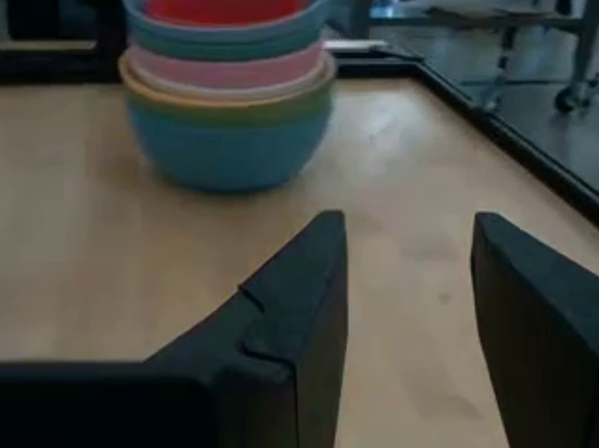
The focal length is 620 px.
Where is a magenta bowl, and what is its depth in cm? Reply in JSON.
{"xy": [257, 74], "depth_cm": 44.0}
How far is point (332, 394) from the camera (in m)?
0.086
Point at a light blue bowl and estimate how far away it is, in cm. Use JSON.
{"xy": [211, 159], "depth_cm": 46.1}
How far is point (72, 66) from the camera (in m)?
0.690
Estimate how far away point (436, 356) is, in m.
0.341
